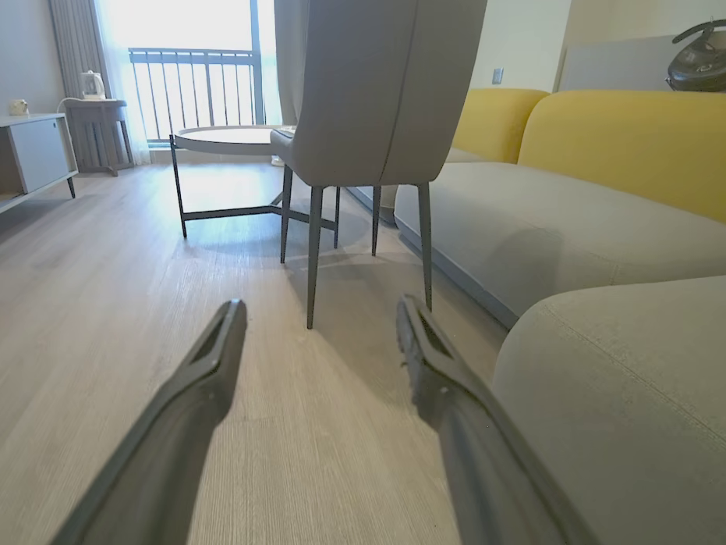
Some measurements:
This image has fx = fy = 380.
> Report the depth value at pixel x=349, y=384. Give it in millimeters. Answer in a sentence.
Seen from the camera, pixel x=349, y=384 lies at a depth of 916 mm.
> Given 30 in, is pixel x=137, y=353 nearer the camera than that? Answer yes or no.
No
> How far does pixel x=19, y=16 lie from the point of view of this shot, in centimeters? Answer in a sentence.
Pixel x=19, y=16 sits 224.2 cm from the camera.
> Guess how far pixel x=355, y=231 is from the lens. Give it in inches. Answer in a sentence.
Pixel x=355, y=231 lies at roughly 73.2 in from the camera.
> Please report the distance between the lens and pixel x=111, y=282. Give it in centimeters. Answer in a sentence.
The range from the camera to pixel x=111, y=282 is 131.4 cm.
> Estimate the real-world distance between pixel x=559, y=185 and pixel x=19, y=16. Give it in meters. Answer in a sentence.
Measured in 3D, the distance from pixel x=559, y=185 to pixel x=19, y=16 is 3.435 m.
